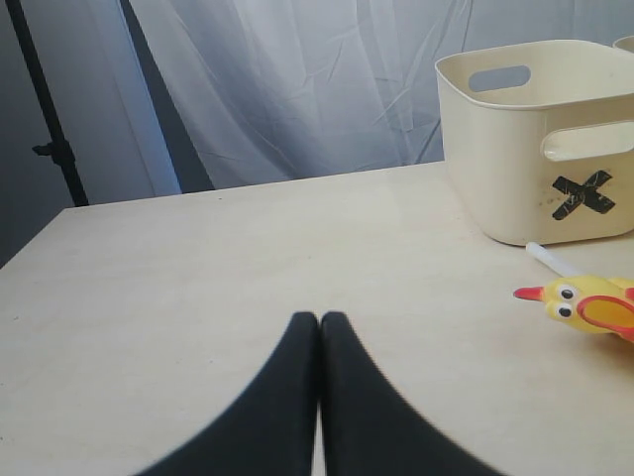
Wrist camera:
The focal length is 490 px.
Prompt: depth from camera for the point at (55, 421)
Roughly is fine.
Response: 0.37 m.

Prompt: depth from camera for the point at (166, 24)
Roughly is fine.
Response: 0.82 m.

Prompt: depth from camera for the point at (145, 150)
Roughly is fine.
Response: 0.99 m.

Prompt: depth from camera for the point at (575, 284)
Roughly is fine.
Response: 0.32 m.

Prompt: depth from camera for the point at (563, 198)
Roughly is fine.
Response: 0.44 m.

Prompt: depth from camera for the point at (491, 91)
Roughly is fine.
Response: 0.62 m.

